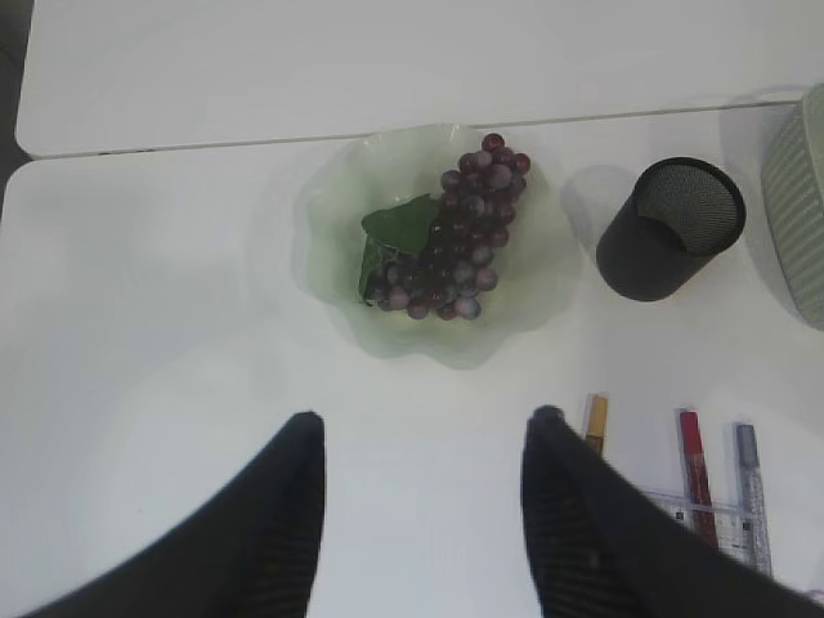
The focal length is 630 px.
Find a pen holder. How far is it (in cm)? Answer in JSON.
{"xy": [670, 228], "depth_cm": 57.2}
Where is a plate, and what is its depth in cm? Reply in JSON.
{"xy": [321, 243], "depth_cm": 52.1}
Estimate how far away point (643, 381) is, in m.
0.53
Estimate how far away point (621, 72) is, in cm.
64.4
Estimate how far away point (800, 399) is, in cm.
52.6
